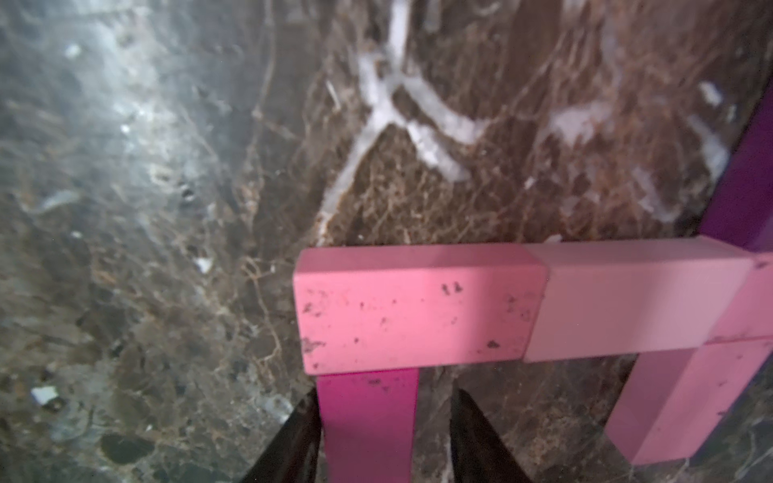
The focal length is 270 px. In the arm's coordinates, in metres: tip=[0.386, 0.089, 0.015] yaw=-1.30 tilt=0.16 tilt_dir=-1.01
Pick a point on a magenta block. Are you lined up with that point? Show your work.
Magenta block: at (367, 422)
Where the gripper would land: (384, 402)
Gap right in the image ≈ -0.007 m
Gap up in the image ≈ 0.007 m, ignoring height (the point only appears below the landing spot because of the viewpoint)
Image right, in the arm's axes = (cos(yaw), sin(yaw)) = (cos(-1.30), sin(-1.30)) = (0.267, -0.964)
Image up, in the arm's axes = (-sin(yaw), cos(yaw)) = (0.964, 0.267)
Move = gap right × image right + gap up × image up = -0.007 × (0.267, -0.964) + 0.007 × (0.964, 0.267) = (0.005, 0.009) m
Target = tip + move = (0.386, 0.089) + (0.005, 0.009) = (0.391, 0.098) m
Distance to move = √(0.005² + 0.009²) = 0.010 m
Lined up (within 0.02 m)? 0.010 < 0.02, so yes
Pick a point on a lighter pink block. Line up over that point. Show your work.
Lighter pink block: at (635, 302)
Where the gripper would land: (384, 402)
Gap right in the image ≈ 0.066 m
Gap up in the image ≈ 0.043 m
Image right, in the arm's axes = (cos(yaw), sin(yaw)) = (cos(-1.30), sin(-1.30)) = (0.267, -0.964)
Image up, in the arm's axes = (-sin(yaw), cos(yaw)) = (0.964, 0.267)
Move = gap right × image right + gap up × image up = 0.066 × (0.267, -0.964) + 0.043 × (0.964, 0.267) = (0.059, -0.052) m
Target = tip + move = (0.386, 0.089) + (0.059, -0.052) = (0.445, 0.037) m
Distance to move = √(0.059² + (-0.052)²) = 0.079 m
Lined up before the move (within 0.02 m)? 0.079 ≥ 0.02, so no
